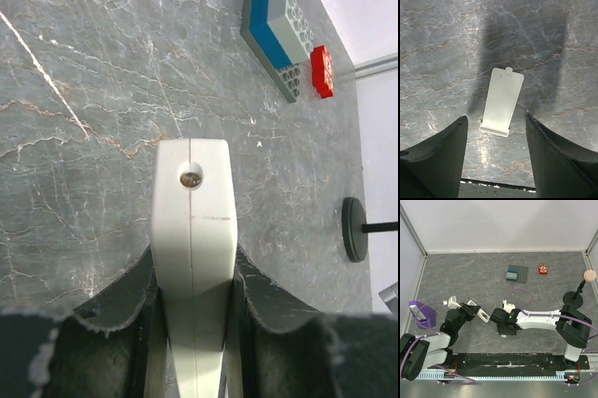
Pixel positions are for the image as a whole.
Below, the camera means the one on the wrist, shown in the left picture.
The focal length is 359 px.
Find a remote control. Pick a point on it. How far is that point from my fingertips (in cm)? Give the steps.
Where the fingertips would meet: at (197, 246), depth ≈ 14.9 cm
Remote control: at (191, 224), depth ≈ 8.2 cm
Forward = object depth − fingertip depth = 8.2 − 14.9 = -6.7 cm
Right of the fingertips ≈ 0.0 cm
Down from the fingertips ≈ -1.4 cm
Total distance = √(forward² + right² + down²) = √((-6.7)² + 0.0² + (-1.4)²) = 6.8 cm
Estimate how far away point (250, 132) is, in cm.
35.1
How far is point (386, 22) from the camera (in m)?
0.726
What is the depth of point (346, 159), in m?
0.664
